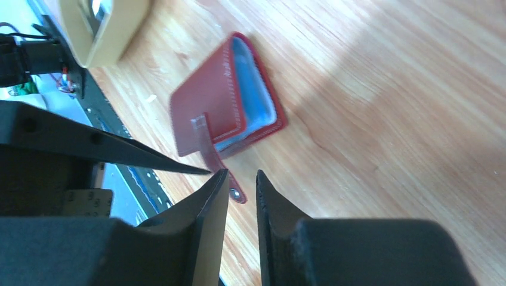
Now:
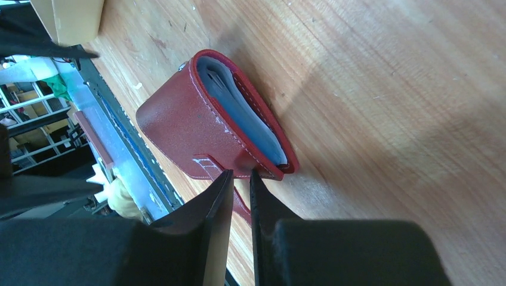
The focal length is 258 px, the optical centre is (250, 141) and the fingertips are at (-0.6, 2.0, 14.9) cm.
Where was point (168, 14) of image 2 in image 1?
[195, 32]
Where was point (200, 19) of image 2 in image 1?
[222, 33]
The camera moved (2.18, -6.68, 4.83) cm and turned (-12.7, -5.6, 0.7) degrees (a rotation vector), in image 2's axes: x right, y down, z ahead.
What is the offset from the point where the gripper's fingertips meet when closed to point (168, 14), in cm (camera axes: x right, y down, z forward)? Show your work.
Match in image 1: (195, 32)
Lens distortion: small
With the camera's turn undone = (195, 32) rotated by (12.7, 5.6, -0.7) degrees = (214, -40)
Shift in y = -40 - 14 = -54 px
Pixels from centre = -40 - 141 = -181 px
Depth = (focal length · move down - pixels from centre · move ahead) / shift = (258 · (-6.68) - (-181) · 4.83) / (-54) = (-1723.44 - (-874.23)) / (-54) = -849.21 / (-54) = 15.7 cm
Right of the camera ≈ -5.1 cm
Down from the camera ≈ -7.9 cm
Offset = (right, down, depth) - fingertips = (-5.1, -7.9, 15.7) - (-0.6, 2.0, 14.9) = (-4.5, -9.9, 0.8) cm
Is that point where the fingertips would close? no
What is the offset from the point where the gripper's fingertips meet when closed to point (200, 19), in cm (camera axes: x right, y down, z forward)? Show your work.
Match in image 1: (222, 33)
Lens distortion: small
With the camera's turn undone = (222, 33) rotated by (12.7, 5.6, -0.7) degrees = (244, -41)
Shift in y = -41 - 19 = -60 px
Pixels from centre = -41 - 141 = -182 px
Depth = (focal length · move down - pixels from centre · move ahead) / shift = (258 · (-6.68) - (-182) · 4.83) / (-60) = (-1723.44 - (-879.06)) / (-60) = -844.38 / (-60) = 14.1 cm
Right of the camera = (x - centre x) · depth / focal length = (200 - 250) · 14.1 / 258 = -2.7 cm
Down from the camera = (y - centre y) · depth / focal length = (19 - 141) · 14.1 / 258 = -6.7 cm
Offset = (right, down, depth) - fingertips = (-2.7, -6.7, 14.1) - (-0.6, 2.0, 14.9) = (-2.1, -8.7, -0.8) cm
Is that point where the fingertips would close? no
